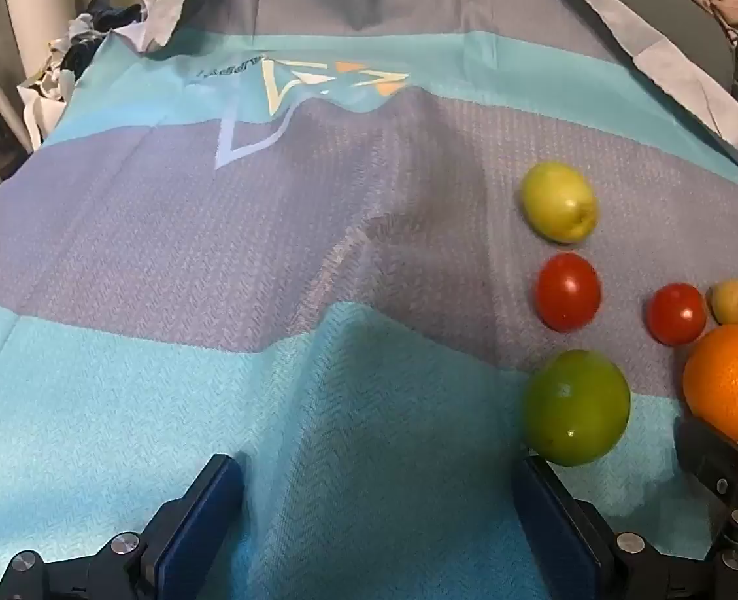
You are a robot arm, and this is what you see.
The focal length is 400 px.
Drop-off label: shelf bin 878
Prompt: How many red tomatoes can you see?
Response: I can see two red tomatoes.

Prompt: How far is pixel (181, 460) from where the picture was taken?
Response: About 0.109 m

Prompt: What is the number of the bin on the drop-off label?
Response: Bin 878

Prompt: Depth-wise, pixel (150, 337) or pixel (476, 165): which comes first?
Response: Pixel (150, 337)

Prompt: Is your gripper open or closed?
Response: My gripper is open.

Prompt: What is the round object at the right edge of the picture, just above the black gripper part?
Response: It is an orange fruit, partly cut off by the edge of the picture.

Prompt: How far is the lime at pixel (577, 405) from where the picture was taken?
Response: About 0.092 m

